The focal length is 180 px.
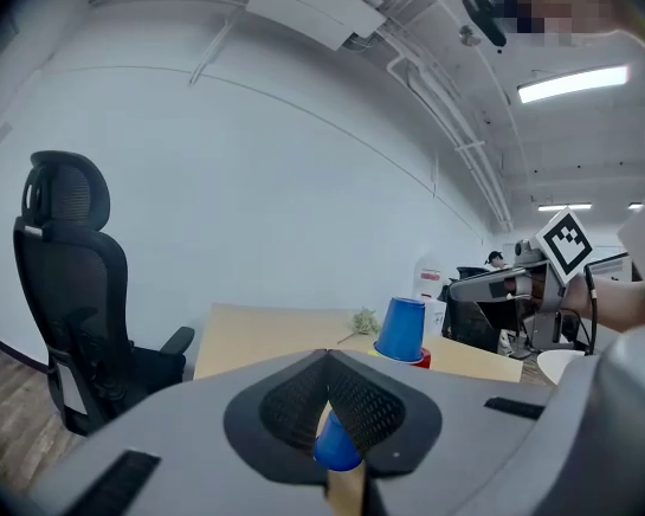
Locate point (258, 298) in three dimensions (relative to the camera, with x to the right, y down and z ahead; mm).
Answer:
(-374, 238, 999)

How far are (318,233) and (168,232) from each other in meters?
0.890

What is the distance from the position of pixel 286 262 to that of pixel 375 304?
34.68 inches

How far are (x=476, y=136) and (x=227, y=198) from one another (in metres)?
2.736

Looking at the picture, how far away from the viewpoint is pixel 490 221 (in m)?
3.658

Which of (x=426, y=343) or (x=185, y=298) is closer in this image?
(x=426, y=343)

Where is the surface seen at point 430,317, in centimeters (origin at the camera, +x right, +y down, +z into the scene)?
(107.5, 60.0, 155.7)

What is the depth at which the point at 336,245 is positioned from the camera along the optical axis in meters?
1.276

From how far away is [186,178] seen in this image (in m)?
0.799

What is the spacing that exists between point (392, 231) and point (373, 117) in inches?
46.55

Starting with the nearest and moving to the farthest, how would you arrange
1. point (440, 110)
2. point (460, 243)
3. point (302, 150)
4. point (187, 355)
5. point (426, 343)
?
point (426, 343), point (187, 355), point (302, 150), point (440, 110), point (460, 243)

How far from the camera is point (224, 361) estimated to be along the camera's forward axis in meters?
0.364

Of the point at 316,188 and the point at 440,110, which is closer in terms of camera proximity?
the point at 316,188

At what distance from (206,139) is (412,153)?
6.749ft

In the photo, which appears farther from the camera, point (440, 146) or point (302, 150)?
point (440, 146)

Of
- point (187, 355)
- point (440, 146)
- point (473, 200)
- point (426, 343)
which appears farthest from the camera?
point (473, 200)

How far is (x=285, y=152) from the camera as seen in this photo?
3.543 feet

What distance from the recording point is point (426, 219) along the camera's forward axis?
6.262 ft

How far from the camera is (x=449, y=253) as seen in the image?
224.5 cm

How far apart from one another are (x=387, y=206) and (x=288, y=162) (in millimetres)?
963

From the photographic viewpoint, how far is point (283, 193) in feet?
3.535

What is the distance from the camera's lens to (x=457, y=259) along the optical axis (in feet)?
7.913

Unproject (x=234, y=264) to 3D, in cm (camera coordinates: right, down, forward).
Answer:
(-48.6, 3.5, 93.8)
